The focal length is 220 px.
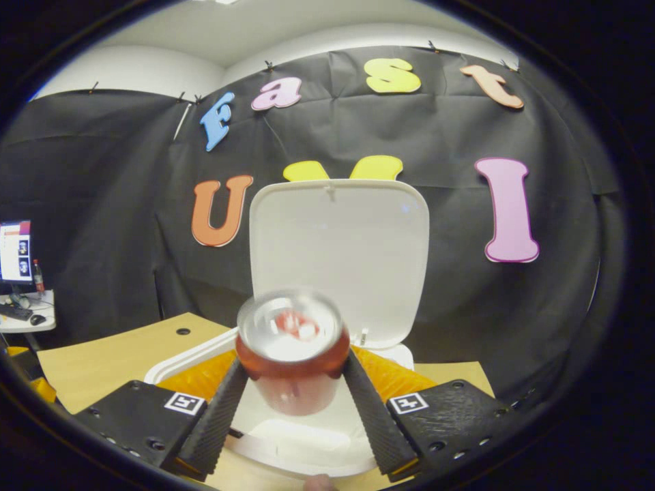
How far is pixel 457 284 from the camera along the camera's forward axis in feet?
1.48

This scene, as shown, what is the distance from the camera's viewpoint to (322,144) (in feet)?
1.96

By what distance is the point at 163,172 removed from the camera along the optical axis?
845 millimetres

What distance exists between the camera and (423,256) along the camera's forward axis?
18.6 cm

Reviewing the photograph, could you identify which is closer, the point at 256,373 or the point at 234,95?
the point at 256,373

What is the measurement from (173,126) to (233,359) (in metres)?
1.40

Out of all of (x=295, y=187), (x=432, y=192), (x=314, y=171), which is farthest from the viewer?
(x=314, y=171)

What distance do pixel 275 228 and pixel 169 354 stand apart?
0.60 m

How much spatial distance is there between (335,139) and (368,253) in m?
0.53

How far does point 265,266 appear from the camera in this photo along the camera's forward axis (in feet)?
0.76

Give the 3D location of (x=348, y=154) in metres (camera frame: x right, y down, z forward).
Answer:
(0.068, -0.292, 0.567)

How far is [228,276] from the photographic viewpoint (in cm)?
70.6

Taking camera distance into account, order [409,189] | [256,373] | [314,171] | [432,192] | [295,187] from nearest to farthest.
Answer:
1. [256,373]
2. [409,189]
3. [295,187]
4. [432,192]
5. [314,171]

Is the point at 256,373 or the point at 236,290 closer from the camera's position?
the point at 256,373

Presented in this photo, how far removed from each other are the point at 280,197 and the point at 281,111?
2.257ft

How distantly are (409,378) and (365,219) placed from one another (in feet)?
0.51

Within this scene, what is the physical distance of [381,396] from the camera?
0.237 feet

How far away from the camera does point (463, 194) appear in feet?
1.47

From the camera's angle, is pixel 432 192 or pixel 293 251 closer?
pixel 293 251

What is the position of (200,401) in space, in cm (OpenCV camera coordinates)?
(-4.7, 7.0, 5.2)

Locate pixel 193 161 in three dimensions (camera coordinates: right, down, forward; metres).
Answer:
(-0.613, -0.465, 0.811)

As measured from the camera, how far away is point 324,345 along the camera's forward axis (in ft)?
0.34

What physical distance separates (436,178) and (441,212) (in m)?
0.10
